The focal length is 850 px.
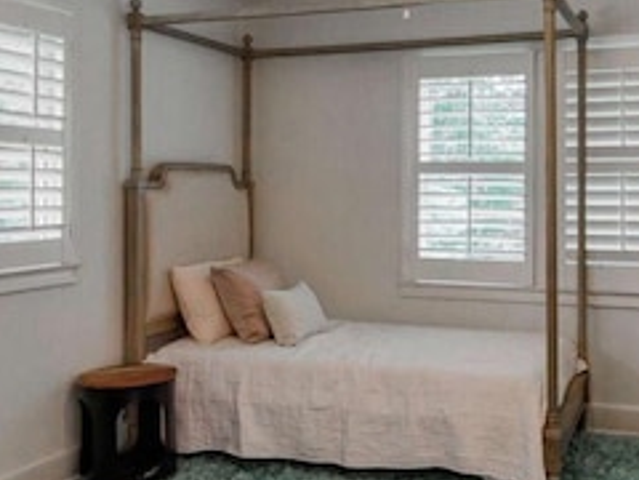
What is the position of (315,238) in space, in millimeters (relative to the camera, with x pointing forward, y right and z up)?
(4952, -4, 17)

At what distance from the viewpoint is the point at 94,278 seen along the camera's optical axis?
3975mm

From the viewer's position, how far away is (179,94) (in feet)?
14.7

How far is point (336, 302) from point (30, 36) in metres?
2.21

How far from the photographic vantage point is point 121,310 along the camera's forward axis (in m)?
4.14

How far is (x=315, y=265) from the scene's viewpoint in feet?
16.3

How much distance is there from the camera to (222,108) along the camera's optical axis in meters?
4.86

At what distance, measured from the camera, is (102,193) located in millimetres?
3983

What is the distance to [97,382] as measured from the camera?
3.75 metres

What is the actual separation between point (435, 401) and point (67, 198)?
1.78 m

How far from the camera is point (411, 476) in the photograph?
12.3ft

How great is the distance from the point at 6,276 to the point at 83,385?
581 mm

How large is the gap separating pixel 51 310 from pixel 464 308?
2.08 meters

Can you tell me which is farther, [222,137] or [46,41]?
[222,137]

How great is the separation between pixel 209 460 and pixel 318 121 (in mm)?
1945

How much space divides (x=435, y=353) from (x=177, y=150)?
169 centimetres

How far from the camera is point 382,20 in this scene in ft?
15.4

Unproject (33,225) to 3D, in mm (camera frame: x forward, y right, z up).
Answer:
(3606, -1136, 71)

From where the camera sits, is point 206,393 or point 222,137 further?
point 222,137

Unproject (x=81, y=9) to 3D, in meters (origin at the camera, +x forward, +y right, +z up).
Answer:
(3.81, -1.03, 1.02)
